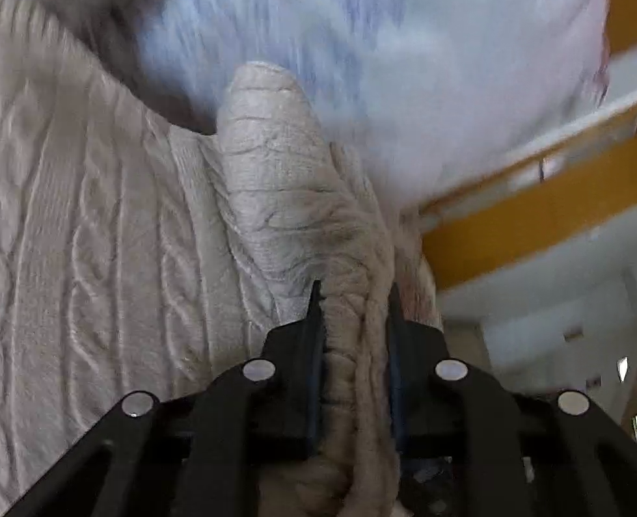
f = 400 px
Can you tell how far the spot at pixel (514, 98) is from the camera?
31.8 centimetres
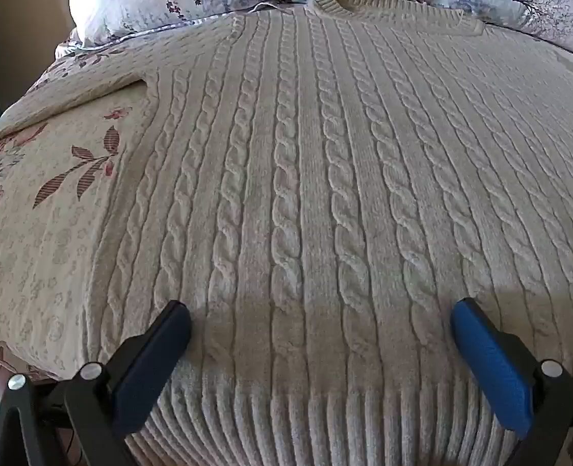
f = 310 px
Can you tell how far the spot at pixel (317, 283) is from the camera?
11.4 centimetres
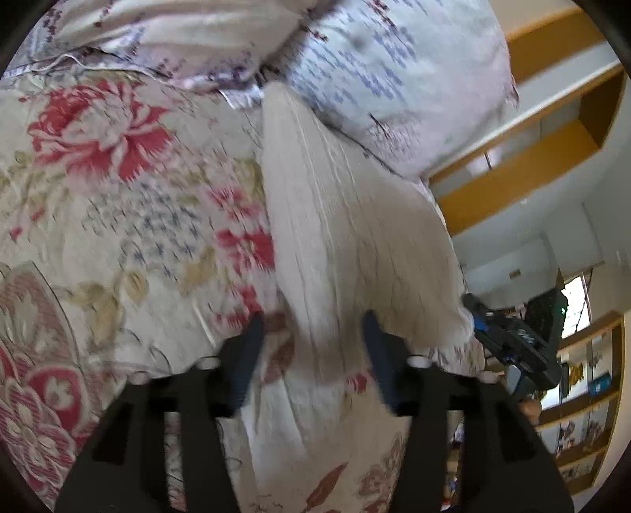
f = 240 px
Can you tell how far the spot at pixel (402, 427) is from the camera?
17.2 centimetres
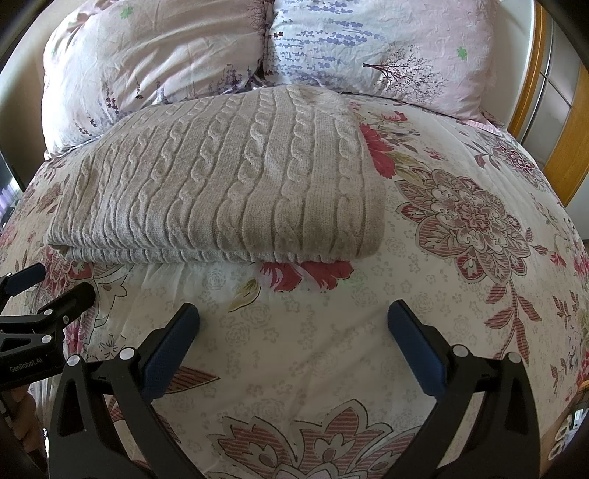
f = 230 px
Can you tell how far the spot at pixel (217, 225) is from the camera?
9.6 centimetres
